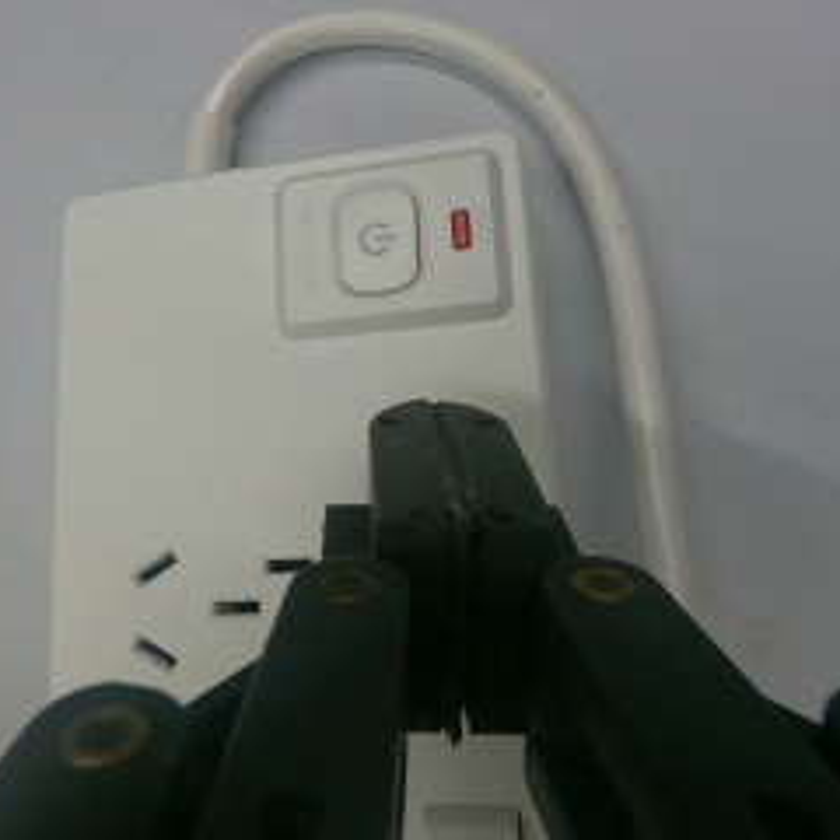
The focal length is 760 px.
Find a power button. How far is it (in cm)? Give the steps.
Position in the image: (376, 211)
Opposite edges: (378, 187), (378, 292)
Apparent span = 292 - 187 = 105 px
Real span ≈ 1.8 cm
Depth = focal length * real span / apparent span = 760 * 1.8 / 105 = 13.0 cm
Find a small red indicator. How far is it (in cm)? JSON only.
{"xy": [463, 239], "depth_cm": 12.0}
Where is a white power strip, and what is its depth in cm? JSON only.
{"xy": [299, 295], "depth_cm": 12.5}
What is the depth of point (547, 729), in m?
0.072
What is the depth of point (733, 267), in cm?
13.5
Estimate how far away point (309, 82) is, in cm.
16.1
